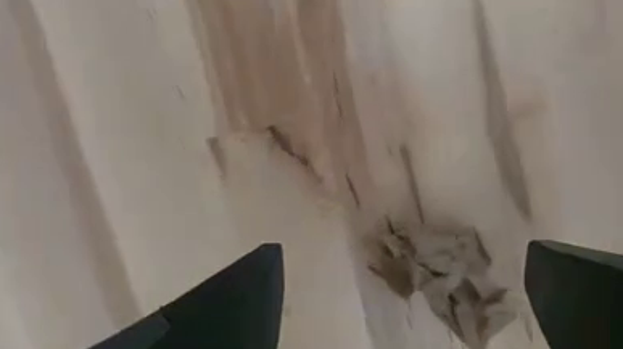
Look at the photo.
- I'd like the distance from the camera to pixel 292,187.
(A) 21.1 cm (B) 12.6 cm (C) 35.2 cm (D) 7.6 cm
- A
- is pixel 303,317 nearer to camera compared to pixel 562,325
(A) No (B) Yes
- A
- Tell me the distance from the camera to pixel 388,58.
(A) 19.7 cm (B) 49.0 cm (C) 31.1 cm (D) 12.5 cm
- A
- What's the depth to pixel 456,68?
(A) 13.1 cm (B) 19.9 cm (C) 8.6 cm
- B
- Where along the depth axis is pixel 280,89, counting from the camera?
(A) 19.9 cm (B) 9.3 cm (C) 4.3 cm
- A
- Estimate how far from the lens pixel 345,168 is.
(A) 2.3 cm (B) 10.1 cm (C) 20.9 cm (D) 4.8 cm
- C
